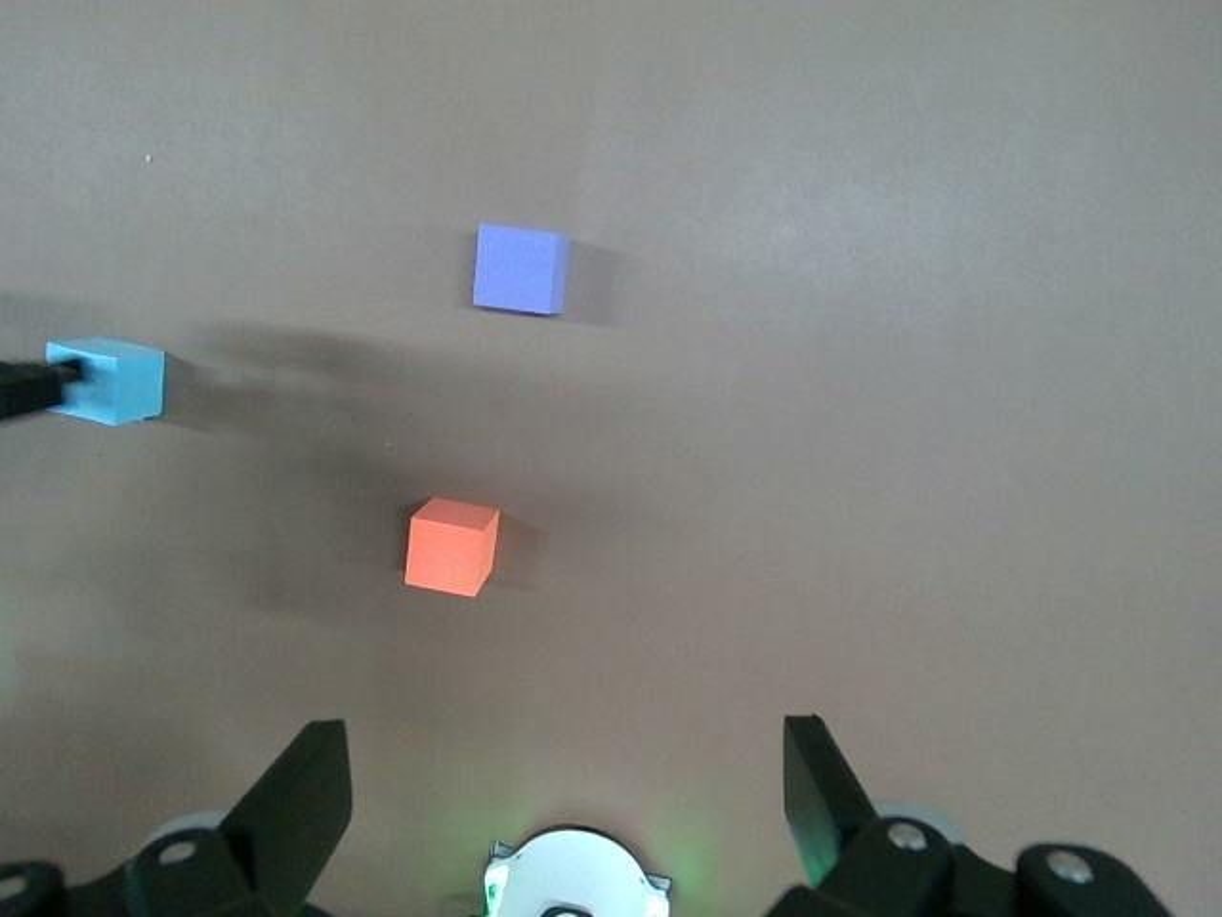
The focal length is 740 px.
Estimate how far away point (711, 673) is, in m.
0.68
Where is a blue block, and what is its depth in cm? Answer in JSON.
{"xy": [520, 262], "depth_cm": 55.5}
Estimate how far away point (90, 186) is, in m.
0.64
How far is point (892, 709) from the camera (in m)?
0.67
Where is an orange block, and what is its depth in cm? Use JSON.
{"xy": [451, 539], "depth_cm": 60.7}
